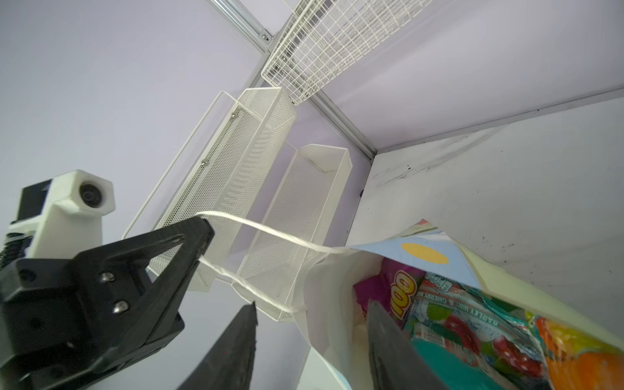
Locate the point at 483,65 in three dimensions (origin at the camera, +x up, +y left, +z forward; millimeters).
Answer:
(201, -305, 381)

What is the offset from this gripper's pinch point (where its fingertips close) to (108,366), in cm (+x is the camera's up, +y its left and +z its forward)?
(-4.2, 11.0, 2.7)

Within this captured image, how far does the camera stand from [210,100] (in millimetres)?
461

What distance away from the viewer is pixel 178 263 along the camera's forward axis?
144 millimetres

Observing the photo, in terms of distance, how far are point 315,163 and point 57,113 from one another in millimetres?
467

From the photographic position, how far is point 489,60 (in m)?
0.371

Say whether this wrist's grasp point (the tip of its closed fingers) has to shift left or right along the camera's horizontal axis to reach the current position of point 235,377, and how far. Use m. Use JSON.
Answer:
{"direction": "left", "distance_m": 0.022}

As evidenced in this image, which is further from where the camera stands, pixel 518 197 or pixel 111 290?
pixel 518 197

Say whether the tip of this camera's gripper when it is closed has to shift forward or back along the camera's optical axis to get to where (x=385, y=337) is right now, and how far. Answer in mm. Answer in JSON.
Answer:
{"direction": "back", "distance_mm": 22}

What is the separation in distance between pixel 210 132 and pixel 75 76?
0.688ft

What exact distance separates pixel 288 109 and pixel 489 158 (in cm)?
38.5

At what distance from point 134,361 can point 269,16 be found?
0.566 metres

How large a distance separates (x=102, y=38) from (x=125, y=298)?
454mm

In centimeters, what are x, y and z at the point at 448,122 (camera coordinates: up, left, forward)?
(14.4, -32.5, 50.8)

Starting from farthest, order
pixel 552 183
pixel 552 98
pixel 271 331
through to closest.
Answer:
pixel 271 331 > pixel 552 98 > pixel 552 183

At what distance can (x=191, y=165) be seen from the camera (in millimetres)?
427

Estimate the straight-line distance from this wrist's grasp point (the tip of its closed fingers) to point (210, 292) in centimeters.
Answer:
42.9

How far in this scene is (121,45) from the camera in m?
0.386

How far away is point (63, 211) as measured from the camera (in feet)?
0.521

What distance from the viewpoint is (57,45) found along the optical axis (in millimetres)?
343

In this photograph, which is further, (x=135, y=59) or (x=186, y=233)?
(x=135, y=59)

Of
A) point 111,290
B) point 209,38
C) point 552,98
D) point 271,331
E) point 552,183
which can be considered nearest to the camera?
point 111,290

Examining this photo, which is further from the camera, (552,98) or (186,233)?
(552,98)

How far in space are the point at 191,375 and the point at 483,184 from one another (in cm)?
48.7

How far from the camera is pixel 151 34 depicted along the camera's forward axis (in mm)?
412

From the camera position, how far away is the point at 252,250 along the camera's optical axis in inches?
18.51

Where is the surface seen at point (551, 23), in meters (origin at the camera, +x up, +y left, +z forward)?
(0.215, -0.338, 0.302)
